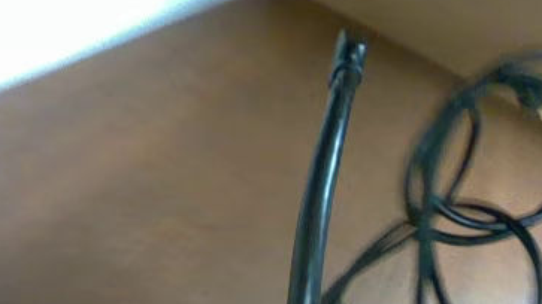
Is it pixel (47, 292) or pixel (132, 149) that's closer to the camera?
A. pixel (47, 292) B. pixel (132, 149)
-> A
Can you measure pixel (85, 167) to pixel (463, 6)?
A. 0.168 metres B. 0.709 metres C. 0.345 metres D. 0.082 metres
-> B
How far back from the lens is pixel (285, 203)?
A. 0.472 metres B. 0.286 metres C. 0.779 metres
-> A
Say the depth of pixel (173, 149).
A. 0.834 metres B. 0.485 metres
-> B
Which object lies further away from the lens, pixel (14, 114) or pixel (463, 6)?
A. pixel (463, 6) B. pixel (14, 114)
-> A
